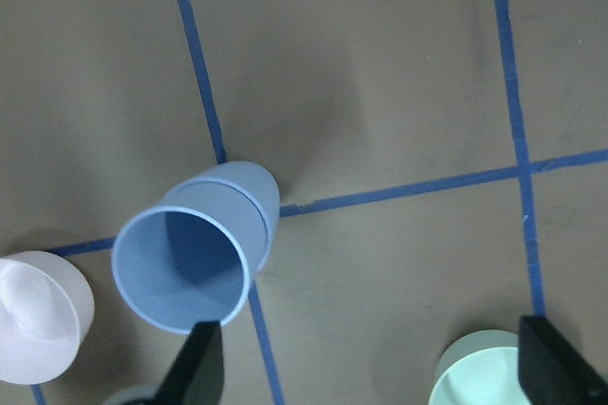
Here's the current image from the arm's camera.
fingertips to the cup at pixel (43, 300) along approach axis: 281 mm
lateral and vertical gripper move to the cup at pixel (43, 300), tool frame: 281 mm left, then 111 mm down
